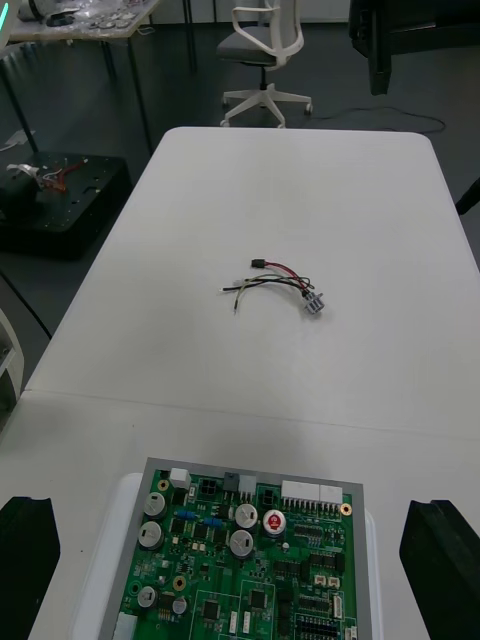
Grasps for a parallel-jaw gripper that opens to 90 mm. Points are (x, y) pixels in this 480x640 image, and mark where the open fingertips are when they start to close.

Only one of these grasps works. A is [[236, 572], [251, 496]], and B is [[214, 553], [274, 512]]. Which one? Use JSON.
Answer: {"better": "A", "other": "blocked"}

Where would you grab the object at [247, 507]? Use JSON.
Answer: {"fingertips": [[227, 500], [264, 567]]}

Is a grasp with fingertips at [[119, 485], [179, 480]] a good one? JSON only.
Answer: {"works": false, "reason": "misses"}

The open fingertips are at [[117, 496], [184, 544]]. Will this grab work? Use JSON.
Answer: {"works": true}

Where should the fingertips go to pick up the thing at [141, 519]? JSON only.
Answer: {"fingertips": [[115, 523], [179, 523]]}

